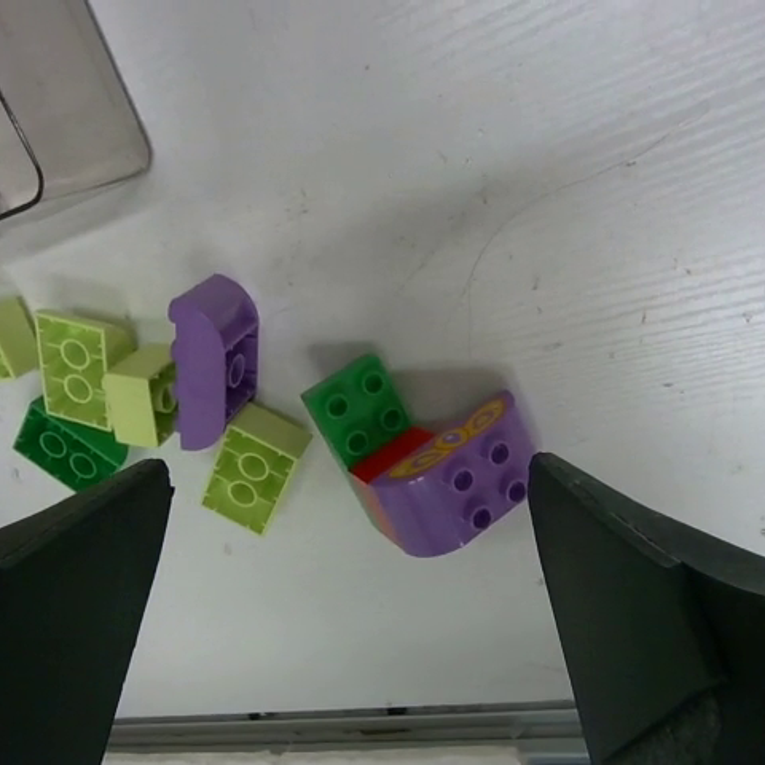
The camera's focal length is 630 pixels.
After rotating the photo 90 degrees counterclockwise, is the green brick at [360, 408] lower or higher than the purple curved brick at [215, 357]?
higher
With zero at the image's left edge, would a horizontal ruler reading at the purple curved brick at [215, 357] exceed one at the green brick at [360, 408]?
no
